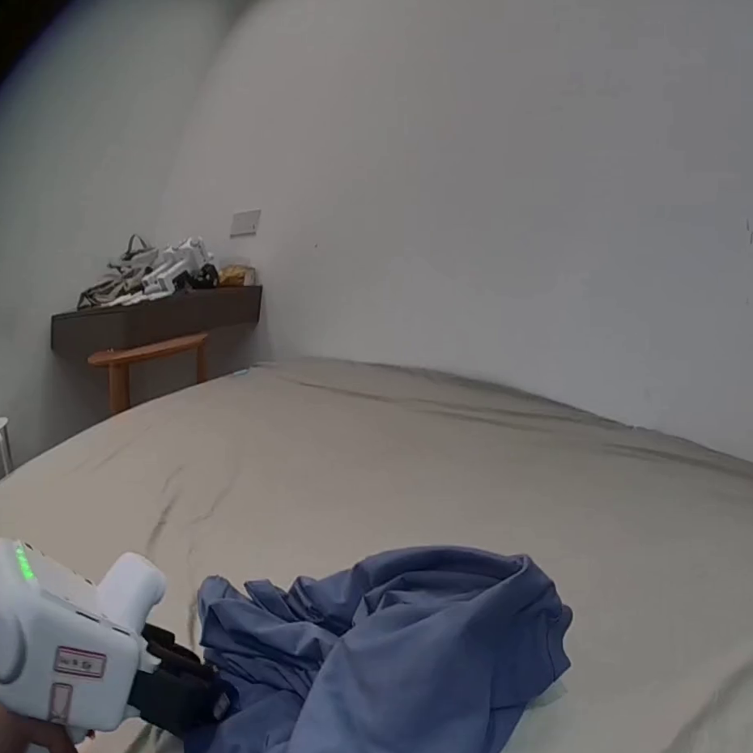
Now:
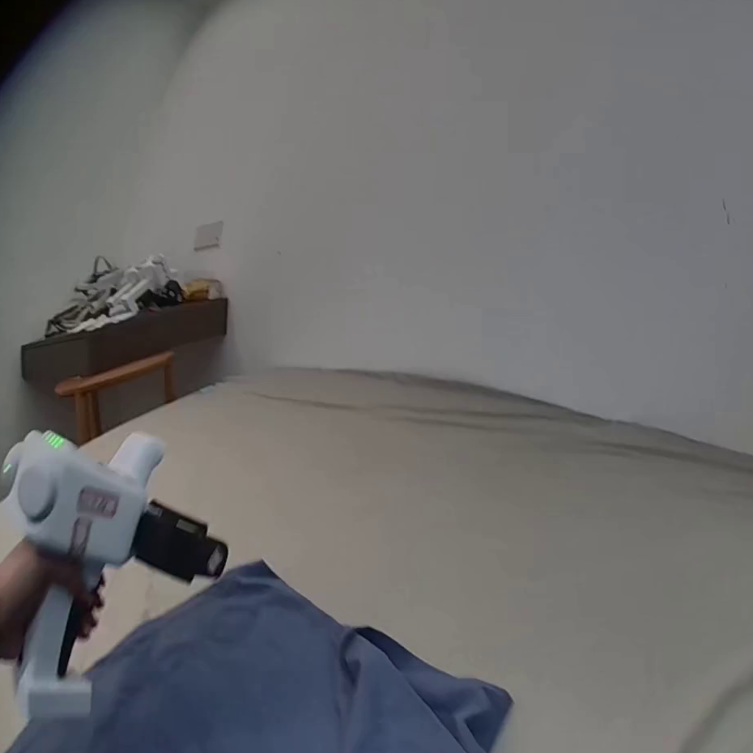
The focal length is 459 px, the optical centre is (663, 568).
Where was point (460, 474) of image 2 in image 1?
[491, 465]
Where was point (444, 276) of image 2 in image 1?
[478, 279]
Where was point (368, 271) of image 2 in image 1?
[404, 270]
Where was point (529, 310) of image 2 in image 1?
[558, 317]
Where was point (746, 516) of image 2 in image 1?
out of view
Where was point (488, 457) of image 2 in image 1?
[517, 453]
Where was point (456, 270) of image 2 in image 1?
[489, 275]
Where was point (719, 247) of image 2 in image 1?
[742, 265]
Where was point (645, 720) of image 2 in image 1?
[666, 689]
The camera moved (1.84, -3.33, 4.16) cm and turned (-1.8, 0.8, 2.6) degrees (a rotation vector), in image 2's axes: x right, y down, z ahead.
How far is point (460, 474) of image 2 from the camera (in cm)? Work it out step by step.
Same point in image 1: (491, 465)
Lens distortion: too large to triangulate
Depth by eye ≈ 72.1 cm
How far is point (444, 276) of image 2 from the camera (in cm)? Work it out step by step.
Same point in image 1: (478, 279)
Lens distortion: too large to triangulate
Depth by eye ≈ 100.7 cm
